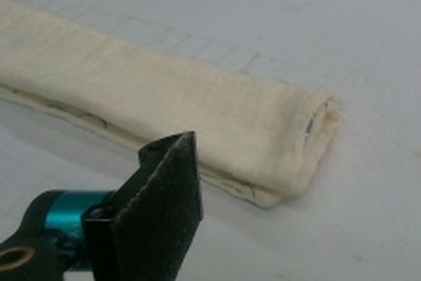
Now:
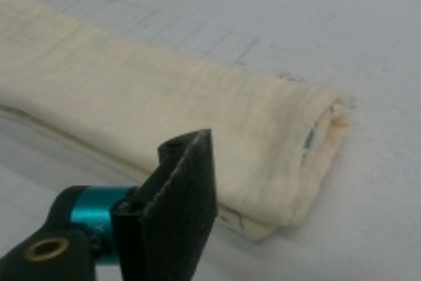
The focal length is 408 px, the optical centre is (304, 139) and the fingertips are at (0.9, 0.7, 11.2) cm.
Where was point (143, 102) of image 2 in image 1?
[170, 100]
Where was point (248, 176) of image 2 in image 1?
[261, 158]
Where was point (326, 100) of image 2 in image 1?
[322, 97]
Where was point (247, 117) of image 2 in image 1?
[257, 112]
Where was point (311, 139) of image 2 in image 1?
[311, 126]
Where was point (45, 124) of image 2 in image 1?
[88, 116]
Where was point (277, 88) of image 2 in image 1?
[281, 90]
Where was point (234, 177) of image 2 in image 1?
[250, 158]
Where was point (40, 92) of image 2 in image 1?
[83, 90]
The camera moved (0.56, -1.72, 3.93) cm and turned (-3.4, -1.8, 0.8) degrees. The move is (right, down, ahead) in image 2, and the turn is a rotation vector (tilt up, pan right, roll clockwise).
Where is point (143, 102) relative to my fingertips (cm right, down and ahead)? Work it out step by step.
Same point in image 1: (170, 100)
Lens distortion: small
Without the rotation = (170, 100) rotated by (3.4, 1.8, -0.8) degrees = (182, 78)
Disparity in x = 182 − 143 = 39 px
Pixels from centre = 182 − 304 = -122 px
Depth = (focal length × move right − pixels from centre × move ahead) ÷ disparity = (408 × 0.56 − (-122) × 3.93) ÷ 39 = (228.48 − (-479.46)) ÷ 39 = 707.94 ÷ 39 = 18.2 cm
Right of the camera = (x − centre x) × depth ÷ focal length = (143 − 304) × 18.2 ÷ 408 = -7.2 cm
Down from the camera = (y − centre y) × depth ÷ focal length = (102 − 139) × 18.2 ÷ 408 = -1.7 cm
Offset = (right, down, depth) − fingertips = (-7.2, -1.7, 18.2) − (0.9, 0.7, 11.2) = (-8.1, -2.4, 7.0) cm
Is that point where the fingertips would close? no
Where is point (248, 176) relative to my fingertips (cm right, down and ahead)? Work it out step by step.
Same point in image 1: (261, 158)
Lens distortion: small
Without the rotation = (261, 158) rotated by (3.4, 1.8, -0.8) degrees = (274, 134)
Disparity in y = 134 − 176 = -42 px
Pixels from centre = 134 − 139 = -5 px
Depth = (focal length × move down − pixels from centre × move ahead) ÷ disparity = (408 × (-1.72) − (-5) × 3.93) ÷ (-42) = (-701.76 − (-19.65)) ÷ (-42) = -682.11 ÷ (-42) = 16.2 cm
Right of the camera = (x − centre x) × depth ÷ focal length = (248 − 304) × 16.2 ÷ 408 = -2.2 cm
Down from the camera = (y − centre y) × depth ÷ focal length = (176 − 139) × 16.2 ÷ 408 = 1.5 cm
Offset = (right, down, depth) − fingertips = (-2.2, 1.5, 16.2) − (0.9, 0.7, 11.2) = (-3.1, 0.8, 5.0) cm
Is that point where the fingertips would close? no
